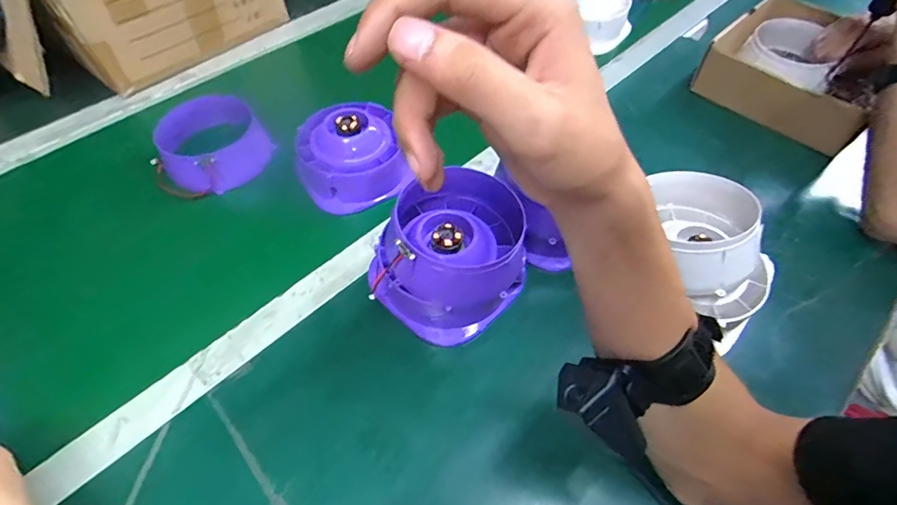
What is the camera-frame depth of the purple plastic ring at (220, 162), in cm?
56.4
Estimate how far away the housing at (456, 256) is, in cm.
42.2
